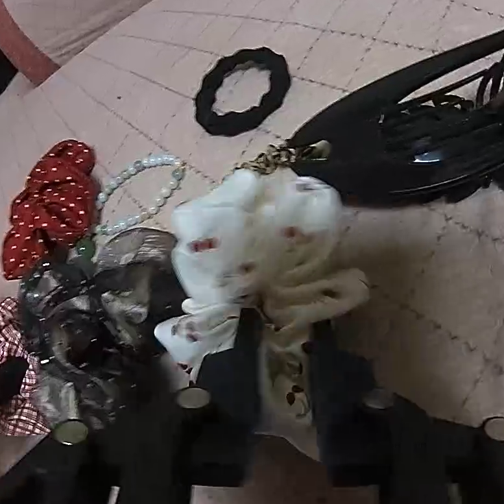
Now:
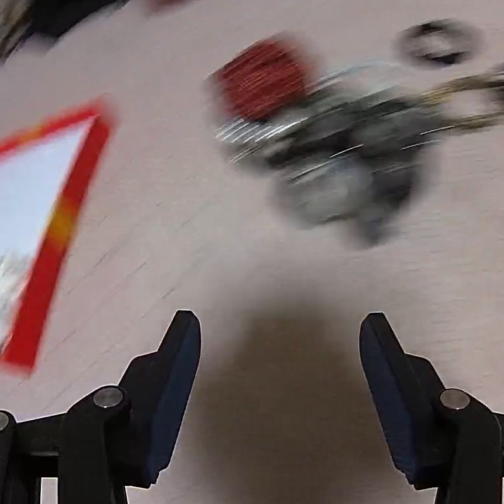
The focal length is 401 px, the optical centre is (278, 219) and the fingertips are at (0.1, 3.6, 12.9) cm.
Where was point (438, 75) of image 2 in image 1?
[234, 153]
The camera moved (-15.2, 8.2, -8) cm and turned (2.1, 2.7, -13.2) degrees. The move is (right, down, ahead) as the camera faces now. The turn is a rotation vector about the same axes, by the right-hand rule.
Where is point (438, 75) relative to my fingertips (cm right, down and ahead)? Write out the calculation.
Match in image 1: (234, 153)
Lens distortion: too large to triangulate
Estimated depth ≈ 27.6 cm
Right of the camera ≈ 12.3 cm
Down from the camera ≈ -11.1 cm
From the fingertips = (right, down, depth) - fingertips = (12.3, -11.1, 27.6) - (0.1, 3.6, 12.9) = (12.2, -14.7, 14.7) cm
Would the fingertips close on that exact spot? no
